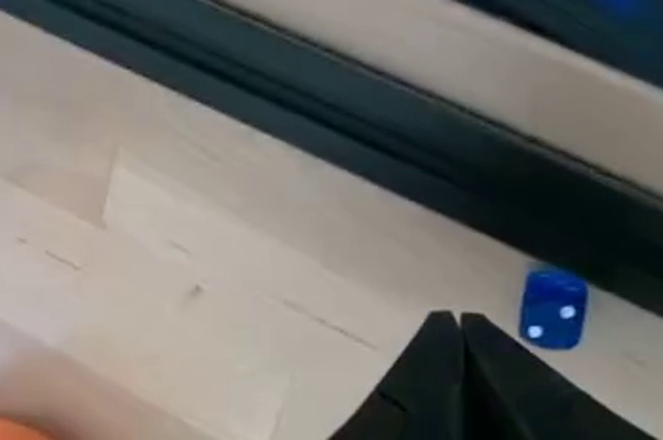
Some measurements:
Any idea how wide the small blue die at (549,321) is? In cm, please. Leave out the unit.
1.4
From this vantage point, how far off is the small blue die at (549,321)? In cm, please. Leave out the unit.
14.1
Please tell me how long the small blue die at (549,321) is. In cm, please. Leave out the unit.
1.9
